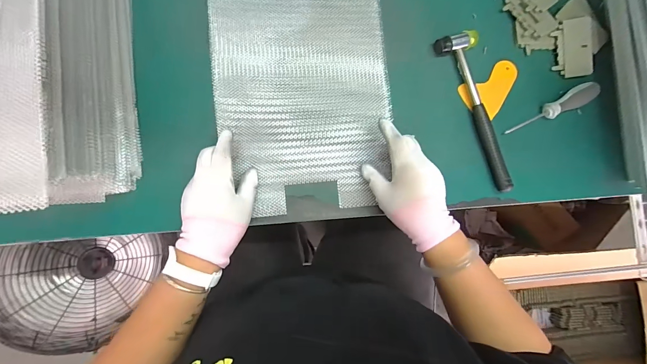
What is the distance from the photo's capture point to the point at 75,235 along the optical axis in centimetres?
41.3

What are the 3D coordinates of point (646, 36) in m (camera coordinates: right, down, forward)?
(0.419, -0.189, 0.410)

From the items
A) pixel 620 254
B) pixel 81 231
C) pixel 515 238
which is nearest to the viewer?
pixel 81 231

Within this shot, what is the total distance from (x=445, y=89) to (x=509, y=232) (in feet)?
3.027

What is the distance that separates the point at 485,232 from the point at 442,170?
0.812 metres

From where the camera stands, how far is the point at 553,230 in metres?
1.058

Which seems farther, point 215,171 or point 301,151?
point 301,151

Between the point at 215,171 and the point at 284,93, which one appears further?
the point at 284,93

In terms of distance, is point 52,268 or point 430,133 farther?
point 52,268

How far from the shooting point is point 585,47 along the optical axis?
0.480 m

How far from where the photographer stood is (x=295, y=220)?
1.470 feet

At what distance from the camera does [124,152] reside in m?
0.407

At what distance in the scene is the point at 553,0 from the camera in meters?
0.476

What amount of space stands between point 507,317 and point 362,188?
235 millimetres

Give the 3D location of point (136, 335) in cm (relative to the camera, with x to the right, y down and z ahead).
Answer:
(-20.5, 16.9, 34.8)

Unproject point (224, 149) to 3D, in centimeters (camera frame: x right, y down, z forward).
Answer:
(-12.1, -4.0, 38.7)

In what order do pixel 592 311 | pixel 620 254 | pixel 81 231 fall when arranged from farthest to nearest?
pixel 592 311
pixel 620 254
pixel 81 231

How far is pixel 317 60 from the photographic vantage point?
469mm

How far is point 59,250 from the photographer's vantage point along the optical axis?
2.551ft

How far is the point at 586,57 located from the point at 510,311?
1.307 ft

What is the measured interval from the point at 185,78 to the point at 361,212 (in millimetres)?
344

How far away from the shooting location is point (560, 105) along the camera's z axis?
47.8 centimetres

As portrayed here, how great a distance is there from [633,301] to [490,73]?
0.896m
